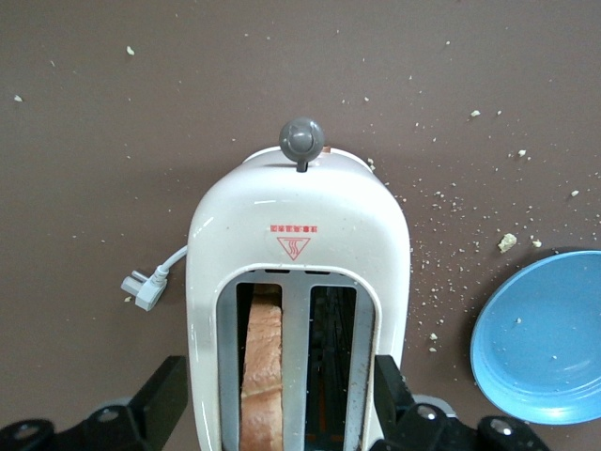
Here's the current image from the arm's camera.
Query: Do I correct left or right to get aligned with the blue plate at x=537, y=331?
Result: Right.
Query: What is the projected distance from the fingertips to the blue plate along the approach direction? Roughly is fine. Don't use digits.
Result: Twenty-one centimetres.
